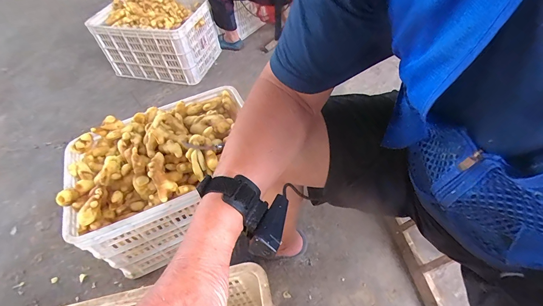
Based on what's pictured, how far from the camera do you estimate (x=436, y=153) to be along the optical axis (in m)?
0.314

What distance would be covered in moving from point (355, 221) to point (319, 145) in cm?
52.6

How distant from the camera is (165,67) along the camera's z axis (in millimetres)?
1384

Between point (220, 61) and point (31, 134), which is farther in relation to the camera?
point (220, 61)

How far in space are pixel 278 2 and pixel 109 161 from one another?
94.6cm

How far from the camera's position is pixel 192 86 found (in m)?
1.414

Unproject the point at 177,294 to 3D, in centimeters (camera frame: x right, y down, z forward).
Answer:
(-7.7, 11.5, 23.3)

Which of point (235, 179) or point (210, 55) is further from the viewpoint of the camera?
point (210, 55)

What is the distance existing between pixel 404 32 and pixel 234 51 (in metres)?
1.480

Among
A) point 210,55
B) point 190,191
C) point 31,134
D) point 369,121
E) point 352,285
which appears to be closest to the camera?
point 369,121

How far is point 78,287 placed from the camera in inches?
32.48

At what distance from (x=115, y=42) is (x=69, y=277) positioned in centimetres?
104.9

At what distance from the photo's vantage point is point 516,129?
204mm

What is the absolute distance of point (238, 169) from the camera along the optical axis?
1.019ft

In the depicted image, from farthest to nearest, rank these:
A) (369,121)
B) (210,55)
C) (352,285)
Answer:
1. (210,55)
2. (352,285)
3. (369,121)

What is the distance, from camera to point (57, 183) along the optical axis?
1.059 metres

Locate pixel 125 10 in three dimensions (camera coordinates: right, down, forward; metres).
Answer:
(-0.700, -0.685, 1.380)

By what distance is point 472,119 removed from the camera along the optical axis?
226mm

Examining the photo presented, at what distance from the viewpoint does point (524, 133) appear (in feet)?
0.658

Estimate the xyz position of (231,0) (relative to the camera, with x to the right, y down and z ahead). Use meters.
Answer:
(-0.205, -0.779, 1.467)

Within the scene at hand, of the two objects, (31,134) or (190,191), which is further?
(31,134)

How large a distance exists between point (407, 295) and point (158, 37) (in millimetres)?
1327

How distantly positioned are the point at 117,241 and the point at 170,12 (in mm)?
1177
